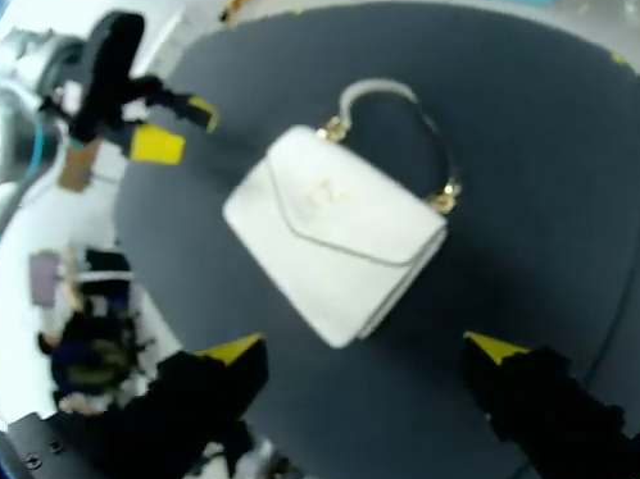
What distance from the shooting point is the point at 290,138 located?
0.924 feet

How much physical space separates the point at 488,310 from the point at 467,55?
293 millimetres

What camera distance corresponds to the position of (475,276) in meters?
0.213

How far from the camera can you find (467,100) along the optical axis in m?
0.235

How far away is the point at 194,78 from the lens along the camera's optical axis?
0.583m

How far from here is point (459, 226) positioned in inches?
8.94

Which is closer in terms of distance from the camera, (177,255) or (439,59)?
(439,59)

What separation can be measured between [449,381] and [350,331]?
4.36 inches

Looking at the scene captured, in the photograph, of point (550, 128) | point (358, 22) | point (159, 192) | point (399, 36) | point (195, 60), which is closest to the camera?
point (550, 128)

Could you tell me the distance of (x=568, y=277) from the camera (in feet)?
0.541

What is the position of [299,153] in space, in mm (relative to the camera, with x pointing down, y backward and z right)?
(-88, -269, -23)

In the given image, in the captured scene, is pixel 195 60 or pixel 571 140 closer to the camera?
pixel 571 140

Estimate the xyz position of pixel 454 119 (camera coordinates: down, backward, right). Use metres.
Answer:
(-0.127, -0.241, 0.137)

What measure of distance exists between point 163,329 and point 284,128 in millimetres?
2228

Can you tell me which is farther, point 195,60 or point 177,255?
point 195,60

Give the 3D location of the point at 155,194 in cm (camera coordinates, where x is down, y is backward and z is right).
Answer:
(-10.3, -55.3, -38.9)

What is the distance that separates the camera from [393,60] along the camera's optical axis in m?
0.289

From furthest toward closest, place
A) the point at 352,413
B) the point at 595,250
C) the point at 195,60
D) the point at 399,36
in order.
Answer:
1. the point at 195,60
2. the point at 399,36
3. the point at 352,413
4. the point at 595,250

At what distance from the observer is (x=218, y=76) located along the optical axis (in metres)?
0.507

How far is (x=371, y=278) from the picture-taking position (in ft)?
0.677

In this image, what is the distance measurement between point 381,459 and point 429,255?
0.234 meters

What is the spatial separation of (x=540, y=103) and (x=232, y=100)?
1.590 ft

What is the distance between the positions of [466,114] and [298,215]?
0.665ft
